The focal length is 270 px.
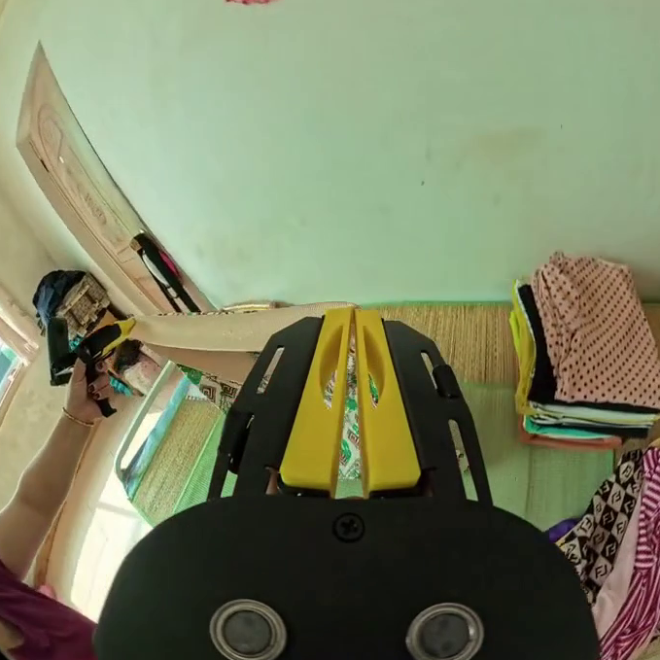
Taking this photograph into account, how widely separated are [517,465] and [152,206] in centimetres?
154.6

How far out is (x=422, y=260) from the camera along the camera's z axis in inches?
31.34

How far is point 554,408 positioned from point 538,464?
0.219 meters

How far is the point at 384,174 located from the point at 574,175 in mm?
484

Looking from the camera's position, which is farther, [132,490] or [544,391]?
[132,490]

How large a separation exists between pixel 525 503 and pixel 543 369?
30.7cm

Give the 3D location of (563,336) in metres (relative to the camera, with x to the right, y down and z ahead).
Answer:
(0.423, 0.017, 0.390)

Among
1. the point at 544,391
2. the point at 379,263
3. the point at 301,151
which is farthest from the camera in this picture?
the point at 379,263

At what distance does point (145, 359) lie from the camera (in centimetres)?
212.9

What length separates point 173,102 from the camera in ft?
1.918

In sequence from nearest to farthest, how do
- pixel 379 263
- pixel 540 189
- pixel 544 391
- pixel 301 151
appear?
pixel 544 391
pixel 540 189
pixel 301 151
pixel 379 263

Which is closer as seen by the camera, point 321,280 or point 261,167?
point 261,167

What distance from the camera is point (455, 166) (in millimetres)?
539

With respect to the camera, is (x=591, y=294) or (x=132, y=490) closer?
(x=591, y=294)

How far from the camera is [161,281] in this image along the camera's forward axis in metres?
1.278

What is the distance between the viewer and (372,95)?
47.5cm

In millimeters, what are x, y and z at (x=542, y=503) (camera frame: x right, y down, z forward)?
(444, 376, 406)

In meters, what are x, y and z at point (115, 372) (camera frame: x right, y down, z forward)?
(-1.956, 0.401, 2.061)

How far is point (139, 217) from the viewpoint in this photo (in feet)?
3.558

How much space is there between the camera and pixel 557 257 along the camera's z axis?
1.543ft

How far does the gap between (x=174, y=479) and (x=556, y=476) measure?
1.167 metres

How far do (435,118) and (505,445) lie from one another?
29.92 inches

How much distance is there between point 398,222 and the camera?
72.1 cm
